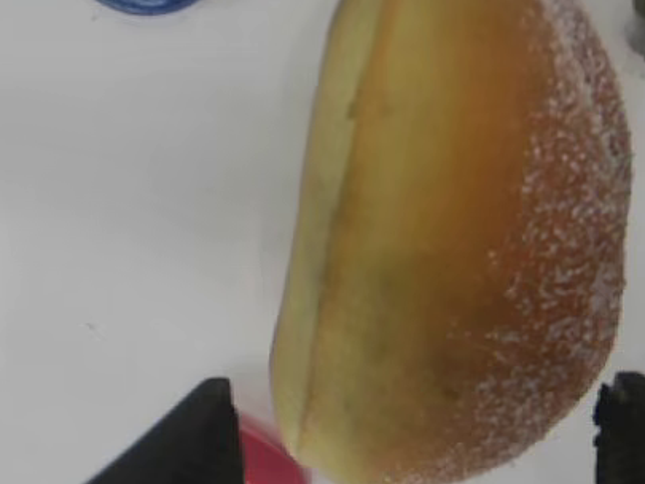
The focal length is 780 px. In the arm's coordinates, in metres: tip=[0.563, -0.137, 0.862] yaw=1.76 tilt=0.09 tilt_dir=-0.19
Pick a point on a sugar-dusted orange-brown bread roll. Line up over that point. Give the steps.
Sugar-dusted orange-brown bread roll: at (449, 316)
Spot straight below the gripper: (416, 357)
Error right in the picture: about 0.006 m
Error up in the picture: about 0.008 m
Picture right, in the arm's axes = (cos(yaw), sin(yaw)) = (cos(1.76), sin(1.76)) = (-0.188, 0.982)
Picture up, in the arm's axes = (-sin(yaw), cos(yaw)) = (-0.982, -0.188)
Move = error right * picture right + error up * picture up = 0.006 * (-0.188, 0.982) + 0.008 * (-0.982, -0.188) = (-0.009, 0.004) m
Target = tip + move = (0.563, -0.137) + (-0.009, 0.004) = (0.554, -0.133) m
Distance to move = sqrt((-0.009)^2 + 0.004^2) = 0.010 m
Already lined up (within 0.02 m)? 0.010 < 0.02, so yes
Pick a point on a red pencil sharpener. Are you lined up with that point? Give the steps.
Red pencil sharpener: at (273, 478)
Spot straight below the gripper: (416, 357)
Error right in the picture: about -0.036 m
Error up in the picture: about -0.071 m
Picture right, in the arm's axes = (cos(yaw), sin(yaw)) = (cos(1.76), sin(1.76)) = (-0.188, 0.982)
Picture up, in the arm's axes = (-sin(yaw), cos(yaw)) = (-0.982, -0.188)
Move = error right * picture right + error up * picture up = -0.036 * (-0.188, 0.982) + (-0.071) * (-0.982, -0.188) = (0.076, -0.022) m
Target = tip + move = (0.563, -0.137) + (0.076, -0.022) = (0.639, -0.159) m
Distance to move = sqrt(0.076^2 + (-0.022)^2) = 0.079 m
Lined up (within 0.02 m)? 0.079 >= 0.02, so no
